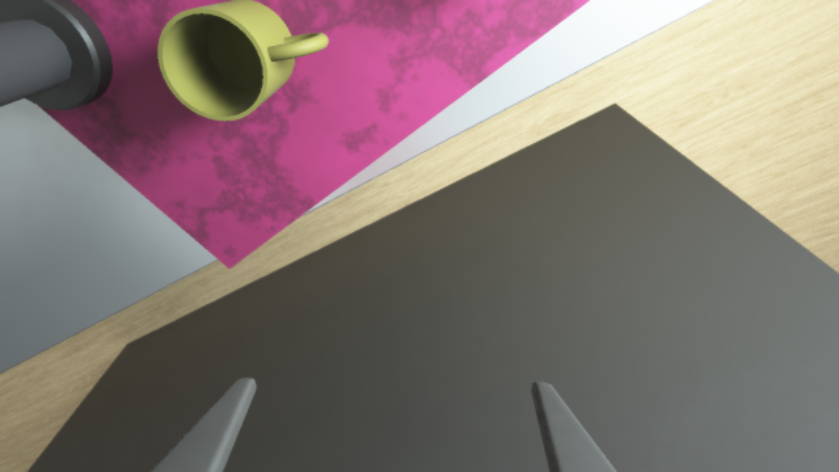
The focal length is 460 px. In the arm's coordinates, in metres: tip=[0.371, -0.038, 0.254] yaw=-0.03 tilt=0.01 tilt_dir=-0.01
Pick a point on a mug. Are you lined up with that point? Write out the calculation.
Mug: at (228, 59)
Spot straight below the gripper: (415, 102)
Gap right in the image ≈ -0.152 m
Gap up in the image ≈ 0.035 m
Image right, in the arm's axes = (cos(yaw), sin(yaw)) = (cos(-0.03), sin(-0.03)) = (1.000, -0.030)
Image up, in the arm's axes = (-sin(yaw), cos(yaw)) = (0.030, 1.000)
Move = gap right · image right + gap up · image up = -0.152 · (1.000, -0.030) + 0.035 · (0.030, 1.000) = (-0.151, 0.040) m
Target = tip + move = (0.371, -0.038) + (-0.151, 0.040) = (0.220, 0.002) m
Distance to move = √((-0.151)² + 0.040²) = 0.156 m
Lined up (within 0.02 m)? 0.156 ≥ 0.02, so no
